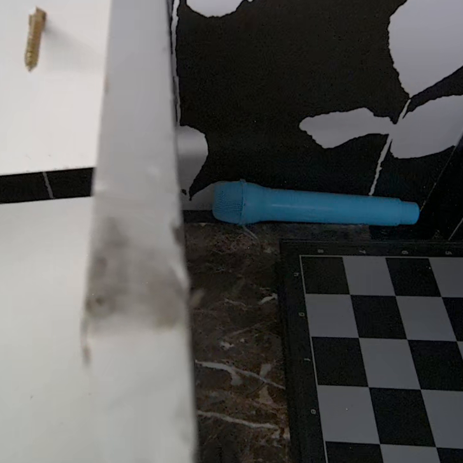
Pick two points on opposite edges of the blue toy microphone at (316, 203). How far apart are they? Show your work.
Physical span ≈ 22.8 cm
Opposite edges: (213, 202), (416, 204)
Apparent span = √((416 - 213)² + (204 - 202)²) = 203 px
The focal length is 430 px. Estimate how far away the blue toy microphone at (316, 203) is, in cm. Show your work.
Distance from the camera = focal length × physical span / apparent span = 430 × 22.8 / 203 = 48.3 cm
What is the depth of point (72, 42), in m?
0.14
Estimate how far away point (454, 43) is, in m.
0.35
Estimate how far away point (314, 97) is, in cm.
39.9
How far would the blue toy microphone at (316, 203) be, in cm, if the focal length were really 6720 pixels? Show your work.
Distance from the camera = focal length × physical span / apparent span = 6720 × 22.8 / 203 = 754.8 cm
